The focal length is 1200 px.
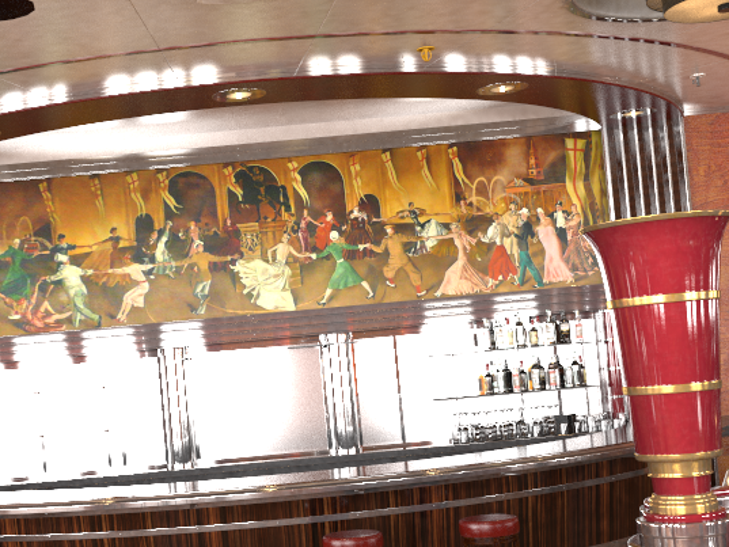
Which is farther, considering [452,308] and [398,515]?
[452,308]

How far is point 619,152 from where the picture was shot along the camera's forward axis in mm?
10579

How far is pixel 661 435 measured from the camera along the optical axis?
311 cm

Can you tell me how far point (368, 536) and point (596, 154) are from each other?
200 inches

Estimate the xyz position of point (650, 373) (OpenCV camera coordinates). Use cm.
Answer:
(72, 26, 312)

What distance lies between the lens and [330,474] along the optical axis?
751 centimetres

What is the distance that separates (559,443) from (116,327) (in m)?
3.88

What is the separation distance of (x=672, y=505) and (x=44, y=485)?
24.7 ft

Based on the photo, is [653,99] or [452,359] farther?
[452,359]

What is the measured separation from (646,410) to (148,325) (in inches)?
293

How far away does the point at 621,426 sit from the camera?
9.66m

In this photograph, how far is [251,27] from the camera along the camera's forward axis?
21.8 feet

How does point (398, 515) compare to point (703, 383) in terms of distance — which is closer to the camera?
point (703, 383)

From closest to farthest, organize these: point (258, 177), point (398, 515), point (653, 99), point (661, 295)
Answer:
1. point (661, 295)
2. point (398, 515)
3. point (653, 99)
4. point (258, 177)

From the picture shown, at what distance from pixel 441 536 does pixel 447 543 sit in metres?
0.06

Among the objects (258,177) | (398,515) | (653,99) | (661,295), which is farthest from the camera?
(258,177)

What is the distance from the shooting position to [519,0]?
672 cm

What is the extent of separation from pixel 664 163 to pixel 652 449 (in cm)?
769

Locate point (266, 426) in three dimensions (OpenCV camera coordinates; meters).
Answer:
(-0.85, 1.34, 10.42)

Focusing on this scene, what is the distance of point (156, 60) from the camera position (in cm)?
708

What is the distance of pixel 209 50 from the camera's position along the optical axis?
700cm

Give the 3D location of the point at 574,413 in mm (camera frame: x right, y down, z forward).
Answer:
(1828, 1228, 10706)

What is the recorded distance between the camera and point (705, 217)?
3.08m
